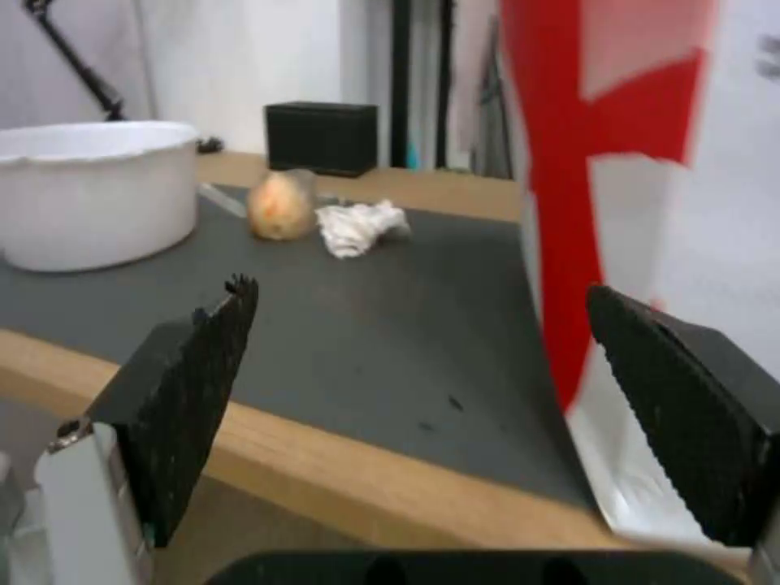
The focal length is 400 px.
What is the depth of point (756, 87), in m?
0.140
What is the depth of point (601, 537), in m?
0.198
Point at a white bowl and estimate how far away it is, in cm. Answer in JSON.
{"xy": [96, 196], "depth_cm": 37.7}
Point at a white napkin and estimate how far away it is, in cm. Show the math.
Location: (350, 230)
Opposite edges: (320, 233), (408, 224)
Apparent size = √((408 - 320)² + (233 - 224)²) = 88 px
Physical size ≈ 10.9 cm
Depth = focal length × physical size / apparent size = 400 × 10.9 / 88 = 49.5 cm
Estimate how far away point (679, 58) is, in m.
0.148
